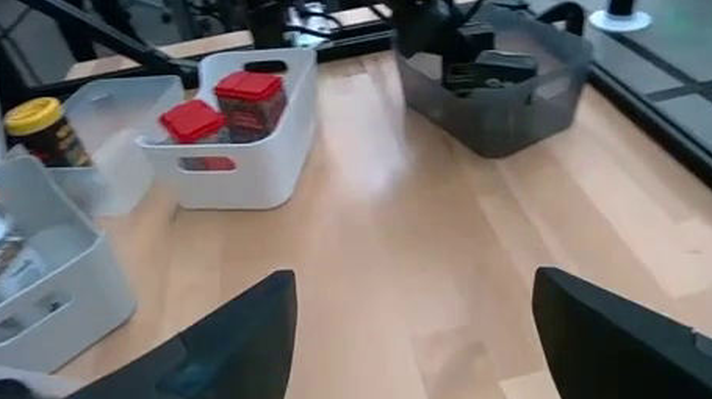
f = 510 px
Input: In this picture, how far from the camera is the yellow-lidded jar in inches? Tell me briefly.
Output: About 18.8 in.
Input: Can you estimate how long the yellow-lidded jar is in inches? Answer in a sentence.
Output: I'd say 2.8 in.
